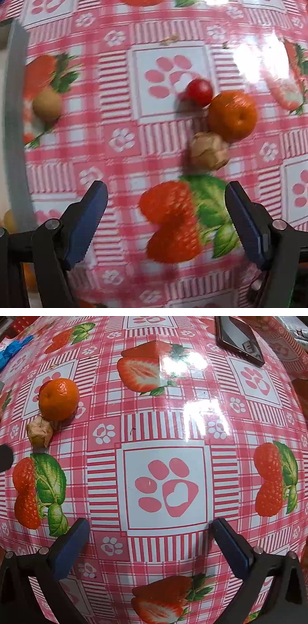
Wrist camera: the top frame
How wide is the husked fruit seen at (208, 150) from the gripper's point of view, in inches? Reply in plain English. Edge to edge, the husked fruit seen at (208, 150) spans 1.2 inches.
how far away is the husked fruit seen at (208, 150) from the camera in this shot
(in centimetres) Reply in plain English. The husked fruit seen at (208, 150) appears at a camera distance of 14.3 centimetres.
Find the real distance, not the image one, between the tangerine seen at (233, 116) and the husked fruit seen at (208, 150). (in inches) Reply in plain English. The real-world distance between the tangerine seen at (233, 116) and the husked fruit seen at (208, 150) is approximately 1.2 inches.
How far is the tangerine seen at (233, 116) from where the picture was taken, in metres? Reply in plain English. The depth of the tangerine seen at (233, 116) is 0.138 metres.
